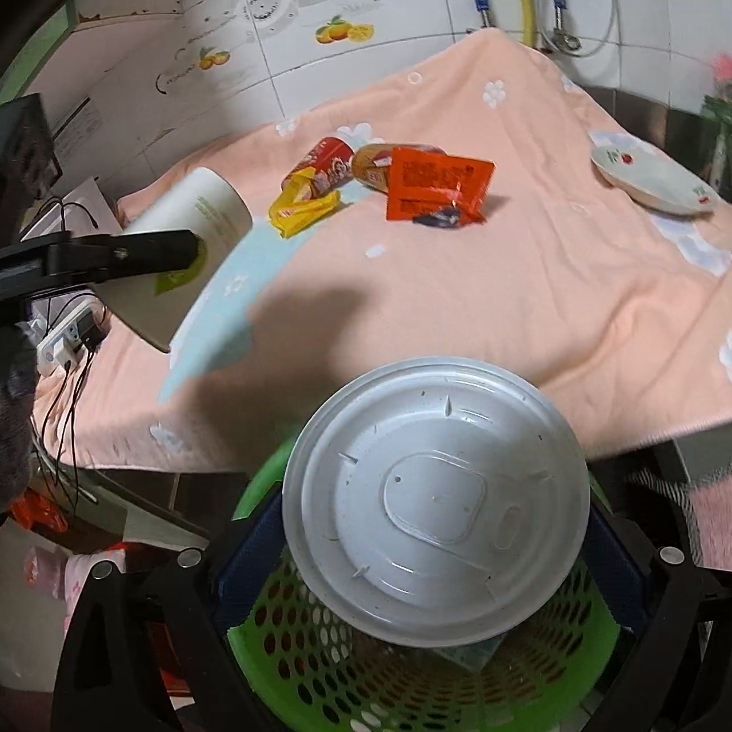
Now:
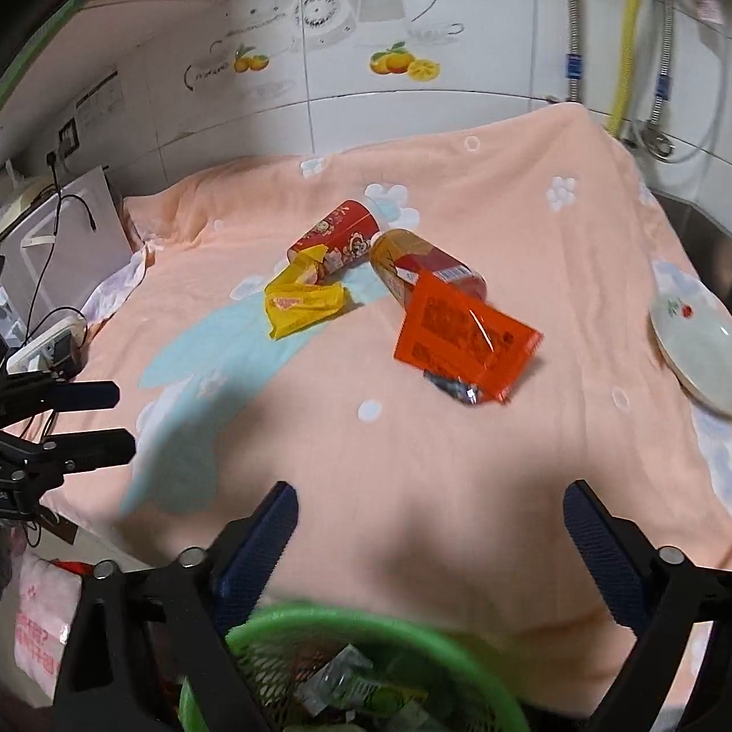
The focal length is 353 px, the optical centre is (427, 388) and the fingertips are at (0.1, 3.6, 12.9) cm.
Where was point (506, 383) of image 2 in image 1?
[476, 197]
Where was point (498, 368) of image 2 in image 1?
[467, 189]
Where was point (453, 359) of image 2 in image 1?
[432, 197]
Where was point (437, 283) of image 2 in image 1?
[407, 152]
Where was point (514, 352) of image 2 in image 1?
[477, 178]
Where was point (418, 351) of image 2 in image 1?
[404, 205]
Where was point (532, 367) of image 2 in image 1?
[500, 203]
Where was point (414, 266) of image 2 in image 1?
[388, 153]
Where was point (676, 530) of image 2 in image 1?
[659, 283]
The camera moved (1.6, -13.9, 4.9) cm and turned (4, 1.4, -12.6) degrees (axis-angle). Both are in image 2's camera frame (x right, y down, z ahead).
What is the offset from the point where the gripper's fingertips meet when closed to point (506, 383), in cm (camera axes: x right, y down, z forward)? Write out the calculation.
Match in image 1: (476, 197)
Lens distortion: too large to triangulate
Depth ~ 26.8 cm
Right of the camera = (x - centre x) * depth / focal length = (506 - 427) * 26.8 / 353 = 6.0 cm
Down from the camera = (y - centre y) * depth / focal length = (383 - 388) * 26.8 / 353 = -0.4 cm
Offset = (right, down, depth) - fingertips = (6.0, -0.4, 26.8) - (0.1, 3.6, 12.9) = (5.9, -4.0, 13.9) cm
Would closing now pinch that exact spot? no
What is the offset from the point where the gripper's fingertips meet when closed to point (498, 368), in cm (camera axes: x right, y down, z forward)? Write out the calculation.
Match in image 1: (467, 189)
Lens distortion: too large to triangulate
Depth ~ 26.5 cm
Right of the camera = (x - centre x) * depth / focal length = (498 - 427) * 26.5 / 353 = 5.3 cm
Down from the camera = (y - centre y) * depth / focal length = (368 - 388) * 26.5 / 353 = -1.5 cm
Offset = (right, down, depth) - fingertips = (5.3, -1.5, 26.5) - (0.1, 3.6, 12.9) = (5.2, -5.1, 13.6) cm
Would closing now pinch that exact spot? no
